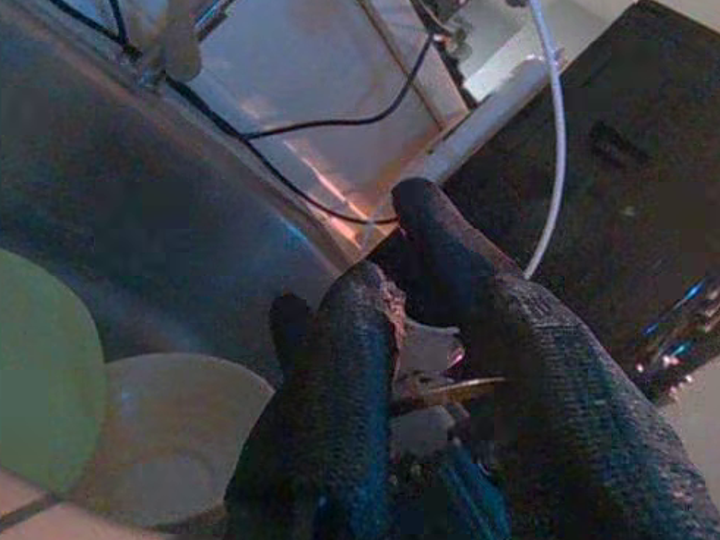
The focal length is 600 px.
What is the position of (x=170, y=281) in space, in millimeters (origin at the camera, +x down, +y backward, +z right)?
(10, -573, -181)

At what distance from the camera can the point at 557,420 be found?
0.064 m

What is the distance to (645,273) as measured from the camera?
1.830ft

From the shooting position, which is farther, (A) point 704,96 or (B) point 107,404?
(A) point 704,96

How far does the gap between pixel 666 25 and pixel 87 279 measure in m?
0.657

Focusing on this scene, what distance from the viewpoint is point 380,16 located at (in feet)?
2.020

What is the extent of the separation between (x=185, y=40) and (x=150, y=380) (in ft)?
0.851

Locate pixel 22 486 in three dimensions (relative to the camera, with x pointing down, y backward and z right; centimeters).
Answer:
(4.2, -11.8, -6.5)

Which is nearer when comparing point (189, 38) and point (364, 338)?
point (364, 338)

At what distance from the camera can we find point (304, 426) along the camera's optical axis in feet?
0.215

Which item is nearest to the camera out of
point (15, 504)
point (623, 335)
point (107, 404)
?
point (15, 504)

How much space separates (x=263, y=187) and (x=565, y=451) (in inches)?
21.81

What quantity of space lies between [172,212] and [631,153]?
0.462 m

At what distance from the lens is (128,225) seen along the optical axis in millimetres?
518

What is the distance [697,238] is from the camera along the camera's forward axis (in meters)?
0.552

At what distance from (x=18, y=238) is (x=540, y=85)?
564 mm

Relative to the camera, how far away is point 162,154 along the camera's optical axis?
493 mm

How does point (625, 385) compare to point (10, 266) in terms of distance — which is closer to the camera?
point (625, 385)

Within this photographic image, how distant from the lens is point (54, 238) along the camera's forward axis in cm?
48.5

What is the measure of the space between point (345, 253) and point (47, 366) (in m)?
0.353

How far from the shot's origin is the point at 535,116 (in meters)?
0.675

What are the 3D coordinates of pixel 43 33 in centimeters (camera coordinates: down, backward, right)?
(-15.9, -39.5, -21.1)

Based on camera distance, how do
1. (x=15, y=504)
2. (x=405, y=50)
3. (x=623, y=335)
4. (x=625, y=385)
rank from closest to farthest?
(x=625, y=385)
(x=15, y=504)
(x=623, y=335)
(x=405, y=50)
